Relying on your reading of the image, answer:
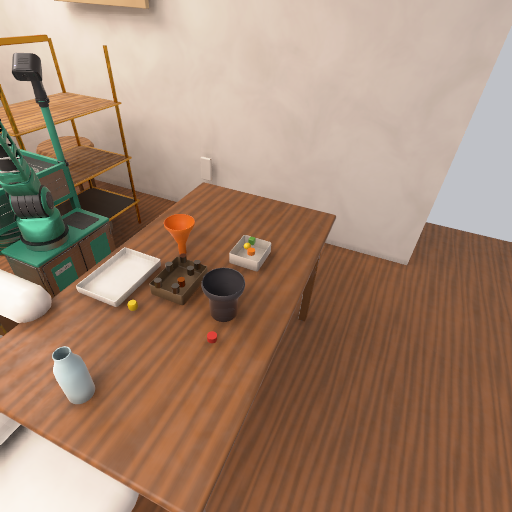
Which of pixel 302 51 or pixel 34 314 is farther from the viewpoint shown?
pixel 302 51

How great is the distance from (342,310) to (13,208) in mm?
1889

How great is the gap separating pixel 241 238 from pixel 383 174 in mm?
1431

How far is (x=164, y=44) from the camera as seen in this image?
8.006ft

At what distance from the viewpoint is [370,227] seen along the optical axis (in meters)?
2.61

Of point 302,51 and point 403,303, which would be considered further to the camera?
point 403,303

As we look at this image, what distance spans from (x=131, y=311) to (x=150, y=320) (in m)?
0.08

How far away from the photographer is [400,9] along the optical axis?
1.81 m

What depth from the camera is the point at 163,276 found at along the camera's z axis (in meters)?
1.25

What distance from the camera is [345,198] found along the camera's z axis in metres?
2.56

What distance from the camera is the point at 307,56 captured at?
2118mm

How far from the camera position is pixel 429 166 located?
2197 millimetres

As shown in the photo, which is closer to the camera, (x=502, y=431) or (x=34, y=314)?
(x=34, y=314)

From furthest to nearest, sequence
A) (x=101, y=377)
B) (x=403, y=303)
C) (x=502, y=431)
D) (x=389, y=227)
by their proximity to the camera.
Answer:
(x=389, y=227) > (x=403, y=303) > (x=502, y=431) > (x=101, y=377)

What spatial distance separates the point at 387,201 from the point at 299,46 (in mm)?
1211

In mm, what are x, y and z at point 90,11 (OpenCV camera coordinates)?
(-1265, -1869, 2523)

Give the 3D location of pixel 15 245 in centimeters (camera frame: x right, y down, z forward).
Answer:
(-101.1, -4.4, 138.8)

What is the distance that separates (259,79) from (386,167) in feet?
3.55

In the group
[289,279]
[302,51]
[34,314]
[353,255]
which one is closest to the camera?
[34,314]

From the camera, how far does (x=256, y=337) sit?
107.6 centimetres

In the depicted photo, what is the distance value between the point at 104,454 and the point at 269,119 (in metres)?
2.27

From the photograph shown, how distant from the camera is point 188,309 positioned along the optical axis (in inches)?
45.48

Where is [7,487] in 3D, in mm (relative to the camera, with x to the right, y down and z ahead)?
(-721, 671, 957)
